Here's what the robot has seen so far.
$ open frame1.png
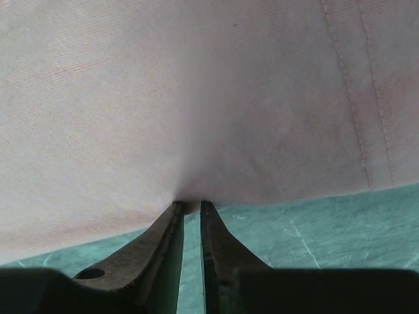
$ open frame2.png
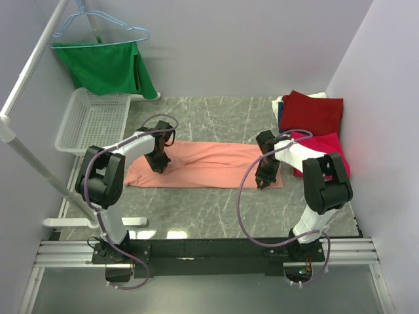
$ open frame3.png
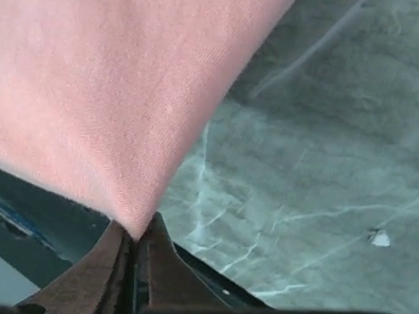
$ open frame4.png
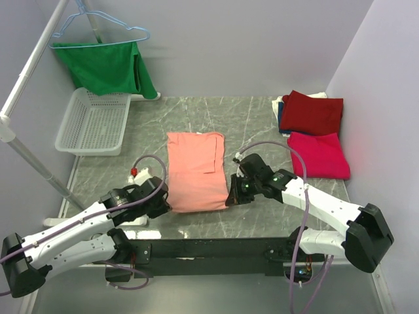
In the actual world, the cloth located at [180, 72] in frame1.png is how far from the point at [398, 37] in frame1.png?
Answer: 5.9 centimetres
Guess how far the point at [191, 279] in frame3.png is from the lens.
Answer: It's roughly 9.1 centimetres from the lens.
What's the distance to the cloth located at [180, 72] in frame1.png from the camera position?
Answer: It's 10.1 centimetres away.
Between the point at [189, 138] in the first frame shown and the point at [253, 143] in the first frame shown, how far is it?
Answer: Around 2.2 centimetres, point to point.
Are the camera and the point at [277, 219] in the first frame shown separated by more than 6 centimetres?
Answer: yes
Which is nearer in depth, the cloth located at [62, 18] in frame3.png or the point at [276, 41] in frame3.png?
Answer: The cloth located at [62, 18] in frame3.png is nearer the lens.
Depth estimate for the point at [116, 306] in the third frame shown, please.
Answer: 7.6 centimetres or so.
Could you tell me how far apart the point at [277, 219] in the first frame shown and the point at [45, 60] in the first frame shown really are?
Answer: Roughly 11.2 centimetres in a straight line.
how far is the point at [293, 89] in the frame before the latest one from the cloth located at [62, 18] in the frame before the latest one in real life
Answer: About 9.8 centimetres.
